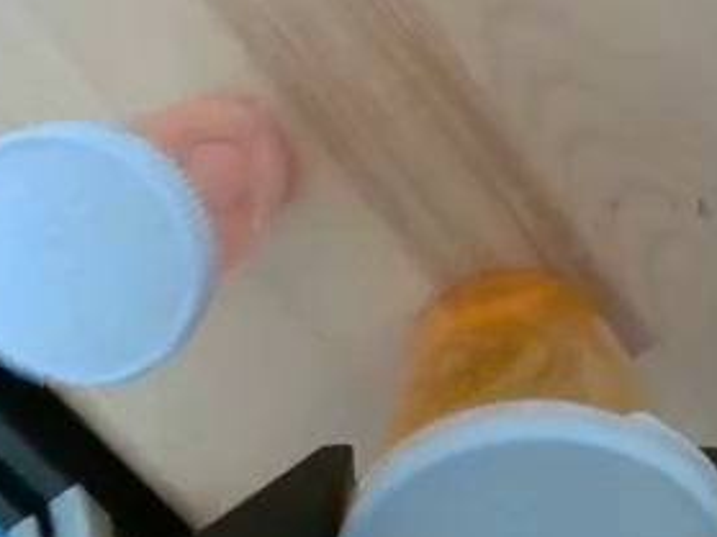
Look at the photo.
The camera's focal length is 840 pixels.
Query: what depth is the spot at (317, 44) at
Tell me briefly.
Result: 13.5cm from the camera.
Query: Work out how far the orange medicine bottle at (494, 350) is from the camera's viewpoint. Answer in a sentence.
Result: It's roughly 12.2cm from the lens.
Query: Quick check: how far is the pink bottle at (83, 247) from the orange medicine bottle at (494, 350)? Tell me briefly.
Result: Around 6.2cm.
Query: What is the distance between the camera and the spot at (142, 343)? Tell me briefly.
Result: 8.5cm, roughly.
Query: Guess how far the pink bottle at (83, 247) is from the lens. Answer in a sentence.
Result: The camera is 8.3cm from the pink bottle at (83, 247).
Query: From this vantage point, how far off is the spot at (522, 458)? Tell me briefly.
Result: Depth: 7.6cm.
Query: Find the distance between the spot at (142, 343) and the spot at (317, 44). Tell me briefly.
Result: Looks like 6.8cm.
